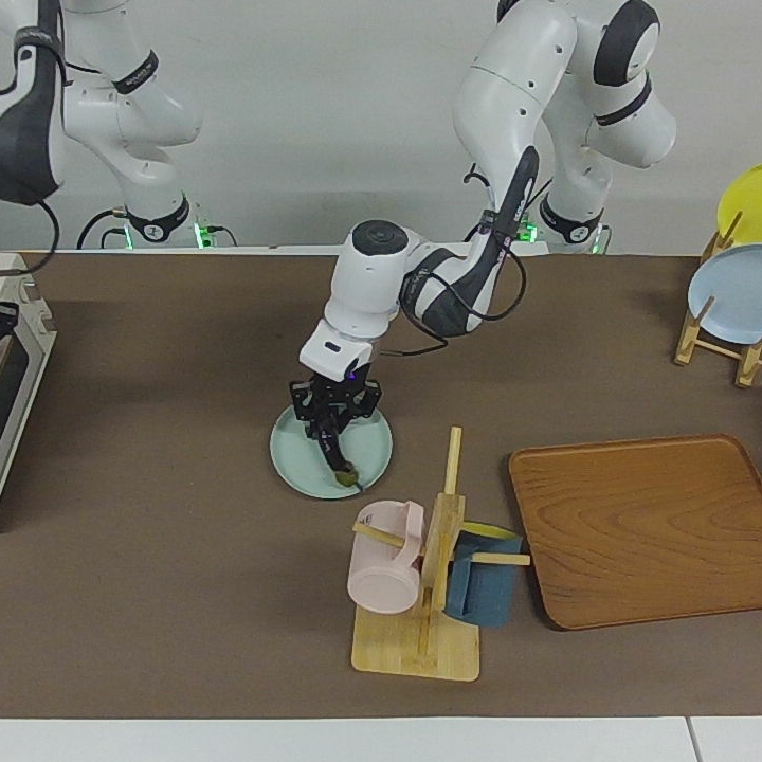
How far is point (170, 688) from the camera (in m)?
0.801
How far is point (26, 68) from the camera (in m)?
0.636
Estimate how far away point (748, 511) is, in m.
0.949
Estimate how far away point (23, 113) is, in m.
0.609
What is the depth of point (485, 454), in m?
1.000
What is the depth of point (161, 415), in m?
1.030
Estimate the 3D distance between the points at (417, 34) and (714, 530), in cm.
124.2
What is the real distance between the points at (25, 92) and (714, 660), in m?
1.016
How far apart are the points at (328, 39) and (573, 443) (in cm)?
111.1
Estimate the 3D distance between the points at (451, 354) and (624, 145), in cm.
45.8
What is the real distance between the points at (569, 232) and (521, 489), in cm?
60.3
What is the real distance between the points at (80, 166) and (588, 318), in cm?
139.7
